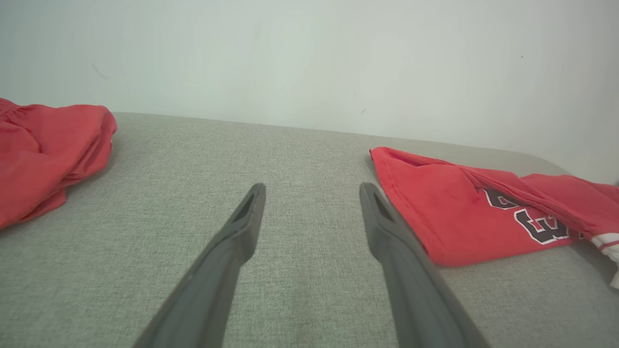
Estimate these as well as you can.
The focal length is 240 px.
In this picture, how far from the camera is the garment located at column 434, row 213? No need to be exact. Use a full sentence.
The garment located at column 434, row 213 appears at a camera distance of 9 inches.
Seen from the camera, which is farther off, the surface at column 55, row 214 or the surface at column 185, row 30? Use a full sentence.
Of the surface at column 55, row 214 and the surface at column 185, row 30, the one sitting further away is the surface at column 185, row 30.
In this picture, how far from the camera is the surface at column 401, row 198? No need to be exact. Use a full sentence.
The distance from the camera to the surface at column 401, row 198 comes out to 10 inches.
